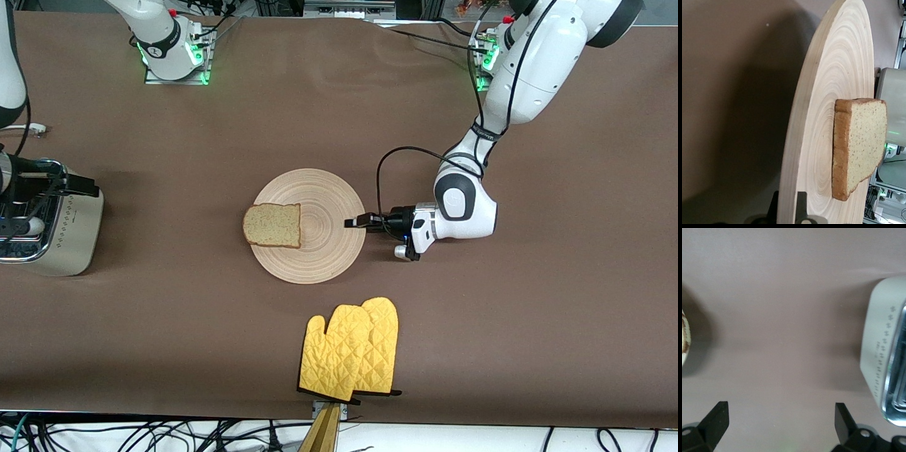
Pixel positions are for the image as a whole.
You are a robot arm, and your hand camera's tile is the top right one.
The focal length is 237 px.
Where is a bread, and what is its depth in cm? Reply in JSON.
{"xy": [858, 144], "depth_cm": 24.7}
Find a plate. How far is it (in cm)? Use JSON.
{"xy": [827, 107], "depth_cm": 21.0}
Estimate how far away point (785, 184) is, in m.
0.110
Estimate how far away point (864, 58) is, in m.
0.277
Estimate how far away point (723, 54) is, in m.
0.140
